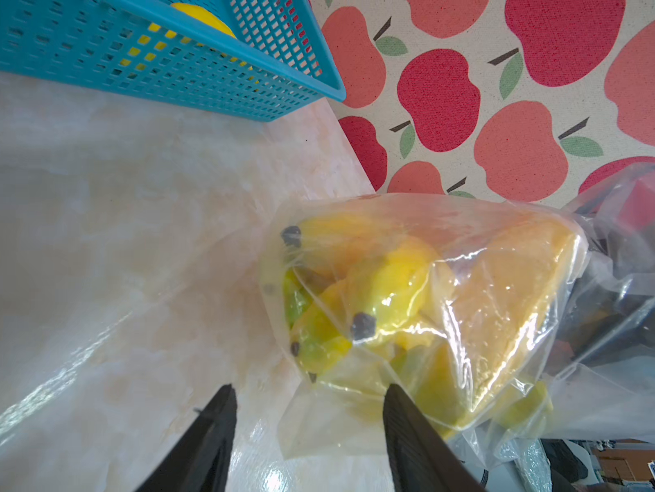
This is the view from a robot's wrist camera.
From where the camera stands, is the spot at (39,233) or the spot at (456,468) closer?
the spot at (456,468)
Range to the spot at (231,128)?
315 mm
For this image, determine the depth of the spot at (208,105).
276 mm
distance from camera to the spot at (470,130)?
580 mm
